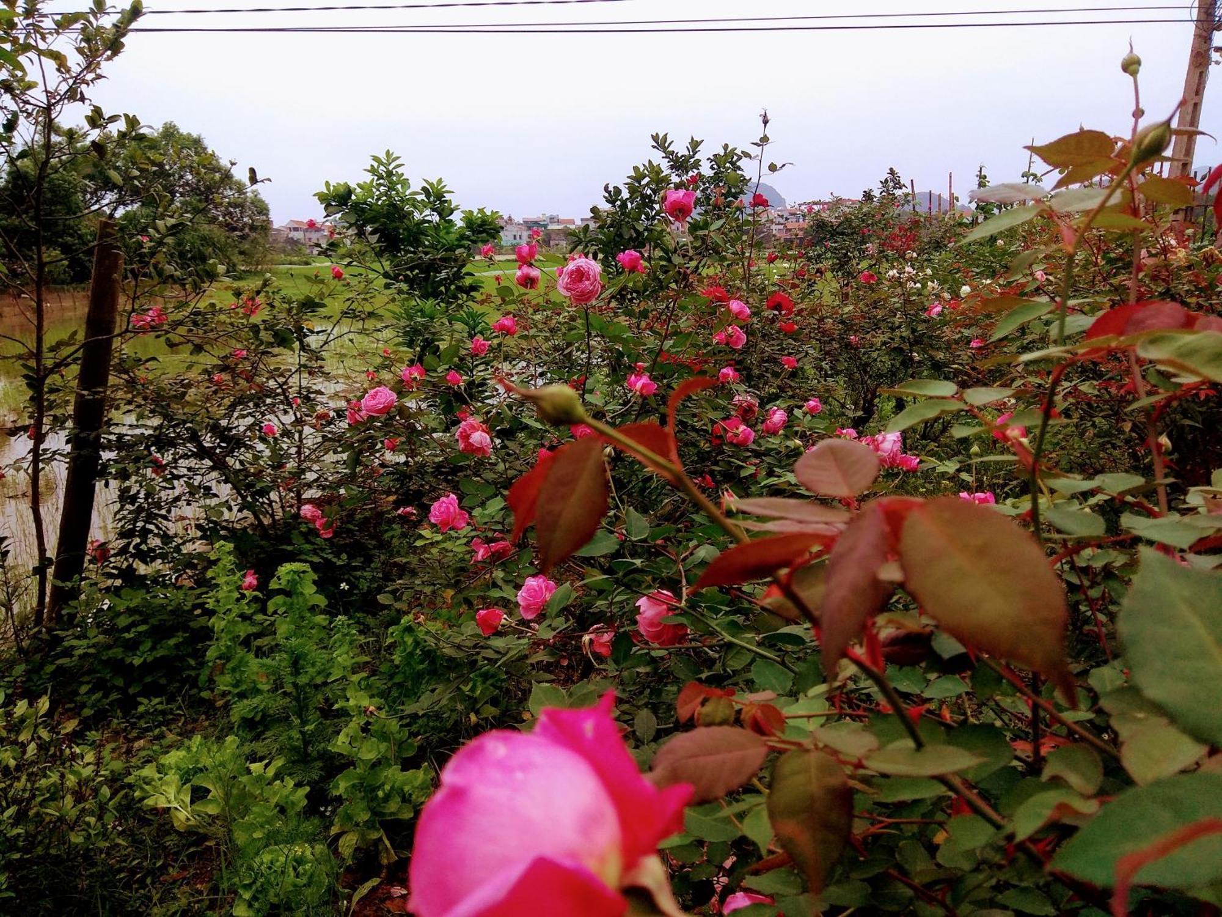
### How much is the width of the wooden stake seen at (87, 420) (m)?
~0.102 m

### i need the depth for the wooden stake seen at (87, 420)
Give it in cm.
~302.8 cm

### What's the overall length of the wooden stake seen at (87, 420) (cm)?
~140.0 cm

